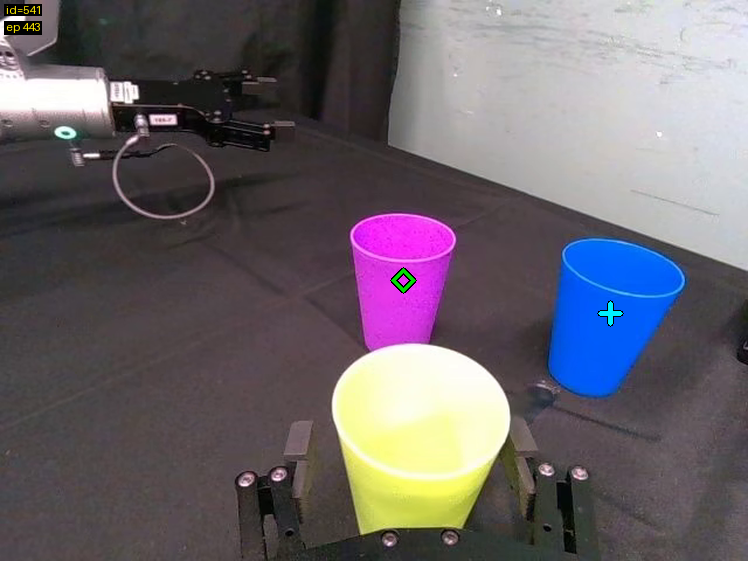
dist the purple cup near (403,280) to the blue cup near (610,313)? Approx. 11.1 cm.
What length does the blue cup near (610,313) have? Approx. 9.5 cm.
